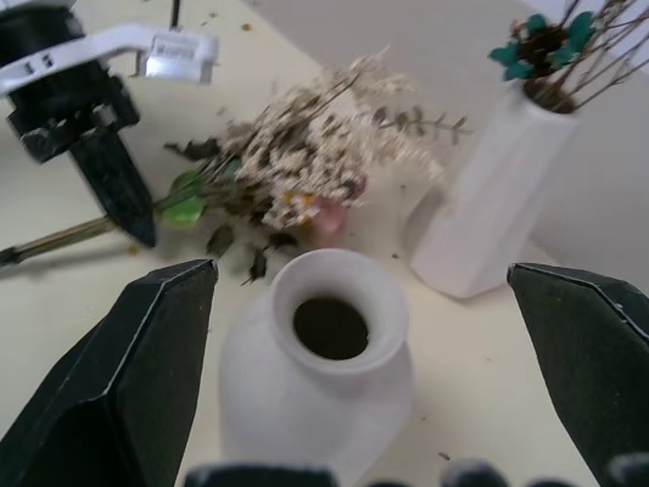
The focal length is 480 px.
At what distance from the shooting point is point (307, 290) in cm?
19.3

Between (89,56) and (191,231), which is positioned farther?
(191,231)

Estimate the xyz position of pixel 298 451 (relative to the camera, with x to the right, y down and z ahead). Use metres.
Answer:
(-0.009, 0.076, 0.177)

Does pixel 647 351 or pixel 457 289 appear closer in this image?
pixel 647 351

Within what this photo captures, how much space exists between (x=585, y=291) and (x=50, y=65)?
26.3 cm

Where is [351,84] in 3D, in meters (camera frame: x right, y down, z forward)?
(0.018, -0.106, 0.317)

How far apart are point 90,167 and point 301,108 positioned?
0.435ft

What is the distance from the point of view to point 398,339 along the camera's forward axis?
16.8cm

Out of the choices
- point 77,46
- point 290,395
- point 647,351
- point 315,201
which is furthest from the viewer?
point 315,201

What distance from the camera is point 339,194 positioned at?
31.4 cm

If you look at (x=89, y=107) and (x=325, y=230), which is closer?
(x=89, y=107)

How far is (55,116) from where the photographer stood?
24.9 cm

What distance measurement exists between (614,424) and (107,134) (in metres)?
0.265

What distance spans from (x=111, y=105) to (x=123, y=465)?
0.243m

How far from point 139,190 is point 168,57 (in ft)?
0.254

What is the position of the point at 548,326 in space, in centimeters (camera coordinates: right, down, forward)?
(4.2, 1.6, 9.1)

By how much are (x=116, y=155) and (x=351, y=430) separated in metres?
0.195

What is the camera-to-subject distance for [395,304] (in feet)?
0.576

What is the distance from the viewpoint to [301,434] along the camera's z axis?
0.174 m

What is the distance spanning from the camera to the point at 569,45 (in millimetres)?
239

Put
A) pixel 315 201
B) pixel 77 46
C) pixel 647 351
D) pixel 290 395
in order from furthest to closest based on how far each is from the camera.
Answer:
pixel 315 201
pixel 77 46
pixel 290 395
pixel 647 351

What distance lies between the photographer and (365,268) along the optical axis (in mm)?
187

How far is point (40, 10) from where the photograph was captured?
23.9 cm
